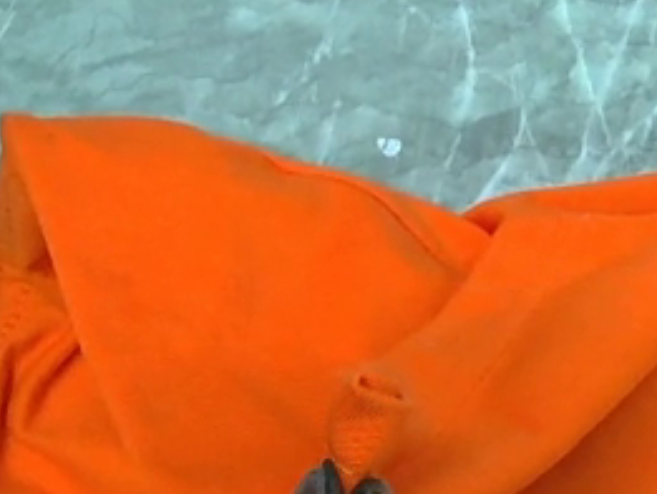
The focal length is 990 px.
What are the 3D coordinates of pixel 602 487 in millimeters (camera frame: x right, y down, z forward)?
(77, 67, 265)

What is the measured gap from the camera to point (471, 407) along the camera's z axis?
229 millimetres

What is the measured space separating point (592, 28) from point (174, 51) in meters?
0.129

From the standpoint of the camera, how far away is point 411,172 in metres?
0.298

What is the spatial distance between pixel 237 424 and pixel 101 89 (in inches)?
4.55

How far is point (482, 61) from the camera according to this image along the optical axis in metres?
0.311

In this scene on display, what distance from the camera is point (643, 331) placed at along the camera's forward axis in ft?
0.816

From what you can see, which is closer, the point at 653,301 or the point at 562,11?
the point at 653,301

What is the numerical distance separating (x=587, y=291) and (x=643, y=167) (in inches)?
2.60

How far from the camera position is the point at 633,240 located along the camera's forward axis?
266 mm

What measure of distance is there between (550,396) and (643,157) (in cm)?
10.0

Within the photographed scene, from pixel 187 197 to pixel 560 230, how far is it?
0.101 metres

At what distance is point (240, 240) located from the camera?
0.258 meters

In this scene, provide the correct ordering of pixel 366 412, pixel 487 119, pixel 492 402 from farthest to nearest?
pixel 487 119 → pixel 492 402 → pixel 366 412

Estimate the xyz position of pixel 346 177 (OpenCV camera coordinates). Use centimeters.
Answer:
(0.5, -1.9, 28.1)

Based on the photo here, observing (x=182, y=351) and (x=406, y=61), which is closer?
(x=182, y=351)

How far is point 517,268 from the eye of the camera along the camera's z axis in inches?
10.40

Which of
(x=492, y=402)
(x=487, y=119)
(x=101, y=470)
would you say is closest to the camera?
(x=492, y=402)

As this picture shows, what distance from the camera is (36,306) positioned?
0.271m

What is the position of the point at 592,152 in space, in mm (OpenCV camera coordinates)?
(81, -28, 302)

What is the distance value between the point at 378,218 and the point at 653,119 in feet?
0.324

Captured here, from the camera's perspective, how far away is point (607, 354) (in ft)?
0.801

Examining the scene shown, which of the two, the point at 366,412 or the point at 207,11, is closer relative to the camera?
the point at 366,412
